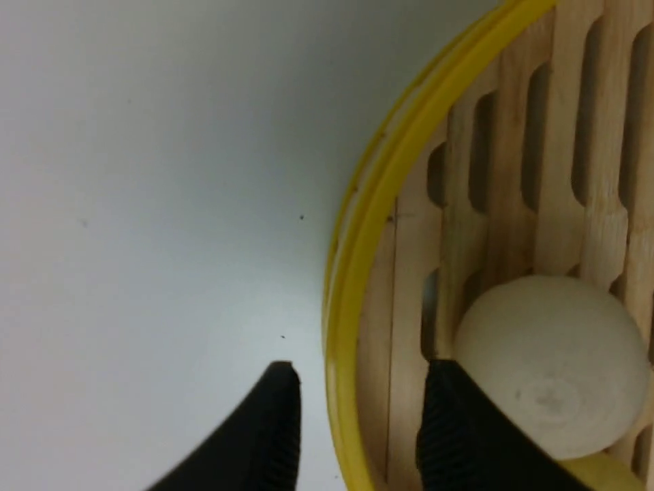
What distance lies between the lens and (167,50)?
186 mm

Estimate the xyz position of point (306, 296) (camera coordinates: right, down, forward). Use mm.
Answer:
(-7, 16, 196)

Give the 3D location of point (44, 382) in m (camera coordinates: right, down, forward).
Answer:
(-0.090, 0.044, 0.201)

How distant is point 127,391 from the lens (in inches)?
7.91

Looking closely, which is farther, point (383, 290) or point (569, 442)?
point (383, 290)

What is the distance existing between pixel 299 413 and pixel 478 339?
7.3cm

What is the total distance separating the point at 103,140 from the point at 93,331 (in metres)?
0.06

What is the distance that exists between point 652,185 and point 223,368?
14.4 cm

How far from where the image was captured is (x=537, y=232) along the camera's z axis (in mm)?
184

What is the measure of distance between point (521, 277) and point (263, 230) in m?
0.08

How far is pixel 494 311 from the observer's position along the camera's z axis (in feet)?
0.54

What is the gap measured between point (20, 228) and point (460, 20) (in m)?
0.15

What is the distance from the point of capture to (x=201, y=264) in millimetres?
195

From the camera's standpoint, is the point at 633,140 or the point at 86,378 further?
the point at 86,378

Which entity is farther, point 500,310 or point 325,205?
point 325,205

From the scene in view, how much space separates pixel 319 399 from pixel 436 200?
7.5 centimetres

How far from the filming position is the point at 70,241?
0.638 feet

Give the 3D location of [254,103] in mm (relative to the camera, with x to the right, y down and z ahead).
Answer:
(-22, -43, 188)

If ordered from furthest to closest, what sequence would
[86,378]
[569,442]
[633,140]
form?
[86,378]
[633,140]
[569,442]

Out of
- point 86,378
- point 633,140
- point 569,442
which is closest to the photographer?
point 569,442

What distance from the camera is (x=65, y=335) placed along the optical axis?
7.82 inches

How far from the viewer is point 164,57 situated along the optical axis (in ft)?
0.61

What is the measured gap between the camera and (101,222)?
194mm
